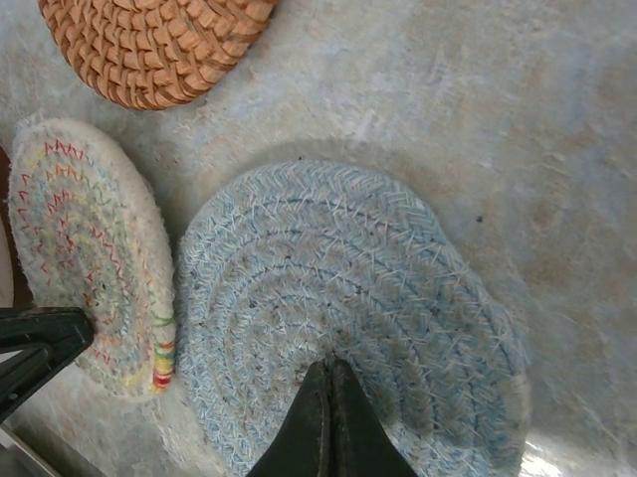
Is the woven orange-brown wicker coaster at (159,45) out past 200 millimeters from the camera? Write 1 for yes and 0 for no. 0
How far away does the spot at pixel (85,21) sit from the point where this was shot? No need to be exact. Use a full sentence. The depth at the spot at pixel (85,21) is 118 millimeters.
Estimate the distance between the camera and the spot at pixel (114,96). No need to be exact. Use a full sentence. The distance from the camera to the spot at pixel (114,96) is 115 millimeters.
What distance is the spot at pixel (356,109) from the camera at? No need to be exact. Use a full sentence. The camera sees the spot at pixel (356,109) at a depth of 85 millimeters.
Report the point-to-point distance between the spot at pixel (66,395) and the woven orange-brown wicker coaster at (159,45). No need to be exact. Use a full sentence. The distance of the spot at pixel (66,395) from the woven orange-brown wicker coaster at (159,45) is about 180 millimeters.
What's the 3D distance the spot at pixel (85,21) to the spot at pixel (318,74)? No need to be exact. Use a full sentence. From the spot at pixel (85,21) to the spot at pixel (318,74) it is 83 millimeters.
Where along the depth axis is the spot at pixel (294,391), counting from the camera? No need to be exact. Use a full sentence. The distance from the camera to the spot at pixel (294,391) is 104 millimeters.
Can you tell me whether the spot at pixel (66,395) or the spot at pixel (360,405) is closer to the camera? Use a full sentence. Between the spot at pixel (66,395) and the spot at pixel (360,405), the one more in the foreground is the spot at pixel (360,405).
